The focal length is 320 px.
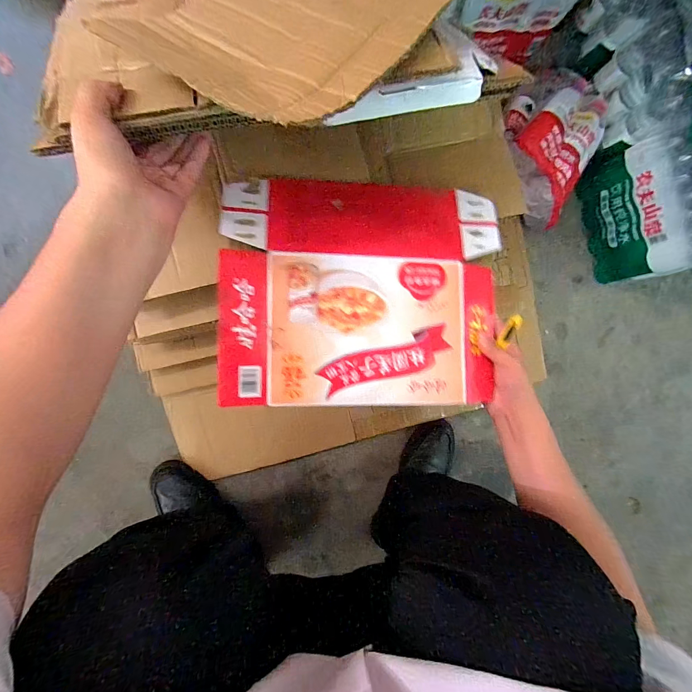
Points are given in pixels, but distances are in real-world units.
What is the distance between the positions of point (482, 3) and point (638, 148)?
0.39 metres

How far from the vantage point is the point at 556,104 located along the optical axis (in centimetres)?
62.0

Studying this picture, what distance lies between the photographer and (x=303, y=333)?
0.43 meters

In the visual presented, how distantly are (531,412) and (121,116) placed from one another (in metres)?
0.58

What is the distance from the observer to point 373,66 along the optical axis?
0.29m

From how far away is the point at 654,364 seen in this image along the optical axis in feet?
2.64

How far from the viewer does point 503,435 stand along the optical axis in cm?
48.2

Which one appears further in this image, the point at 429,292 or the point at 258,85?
the point at 429,292

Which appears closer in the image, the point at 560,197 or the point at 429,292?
the point at 429,292

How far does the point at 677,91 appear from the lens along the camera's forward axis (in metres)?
0.55

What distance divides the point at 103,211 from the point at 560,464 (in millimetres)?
573

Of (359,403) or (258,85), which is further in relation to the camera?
(359,403)

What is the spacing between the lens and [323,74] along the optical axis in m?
0.29

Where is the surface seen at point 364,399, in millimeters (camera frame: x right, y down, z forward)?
(26, 74, 445)

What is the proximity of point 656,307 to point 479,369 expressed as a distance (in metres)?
0.69

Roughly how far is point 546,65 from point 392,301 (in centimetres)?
74.7

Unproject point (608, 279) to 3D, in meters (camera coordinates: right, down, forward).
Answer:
(0.598, -0.151, 0.737)

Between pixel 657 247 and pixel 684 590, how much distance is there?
2.978ft

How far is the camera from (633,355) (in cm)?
79.6

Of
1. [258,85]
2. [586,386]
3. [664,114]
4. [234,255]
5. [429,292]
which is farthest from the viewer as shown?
[586,386]

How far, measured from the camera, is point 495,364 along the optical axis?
47.8 cm

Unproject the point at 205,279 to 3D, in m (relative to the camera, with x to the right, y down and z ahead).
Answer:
(-0.208, -0.098, 0.477)

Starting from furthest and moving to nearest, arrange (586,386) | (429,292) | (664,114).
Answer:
(586,386) > (664,114) > (429,292)
